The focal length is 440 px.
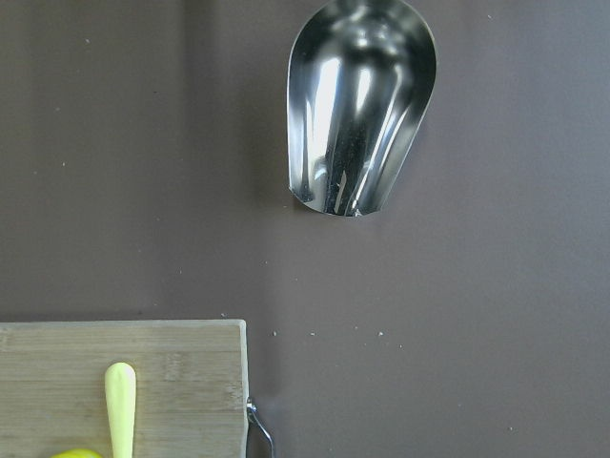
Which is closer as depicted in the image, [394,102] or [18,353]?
[394,102]

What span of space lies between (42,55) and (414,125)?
28.8 centimetres

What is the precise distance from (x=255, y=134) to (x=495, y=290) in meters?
0.21

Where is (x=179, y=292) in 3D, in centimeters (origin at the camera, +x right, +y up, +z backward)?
(-9.8, -5.0, -34.2)

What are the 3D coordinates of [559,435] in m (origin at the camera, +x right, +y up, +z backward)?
(0.192, -0.158, -0.333)

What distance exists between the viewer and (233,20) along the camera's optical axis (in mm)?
331

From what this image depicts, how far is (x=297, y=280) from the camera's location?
0.34m

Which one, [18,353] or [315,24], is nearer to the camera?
[315,24]

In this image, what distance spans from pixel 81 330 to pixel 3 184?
13.2cm

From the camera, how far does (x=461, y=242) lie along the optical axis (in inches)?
12.98

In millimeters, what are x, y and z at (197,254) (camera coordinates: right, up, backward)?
(-84, -21, -340)

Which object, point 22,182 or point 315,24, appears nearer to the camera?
point 315,24

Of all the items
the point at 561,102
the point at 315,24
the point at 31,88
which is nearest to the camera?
the point at 315,24

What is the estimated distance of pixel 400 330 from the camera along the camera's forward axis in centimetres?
33.5

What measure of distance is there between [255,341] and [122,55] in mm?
241

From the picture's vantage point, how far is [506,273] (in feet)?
1.08

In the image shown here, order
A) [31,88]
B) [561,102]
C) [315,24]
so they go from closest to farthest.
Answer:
[315,24], [561,102], [31,88]

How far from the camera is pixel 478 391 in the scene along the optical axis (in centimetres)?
33.4

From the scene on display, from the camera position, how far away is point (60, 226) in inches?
13.59

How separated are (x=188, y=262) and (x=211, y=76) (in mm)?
143

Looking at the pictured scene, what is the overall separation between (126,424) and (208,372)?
0.07 metres

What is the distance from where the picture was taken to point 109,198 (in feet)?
1.12

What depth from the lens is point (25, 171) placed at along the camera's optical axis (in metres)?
0.34
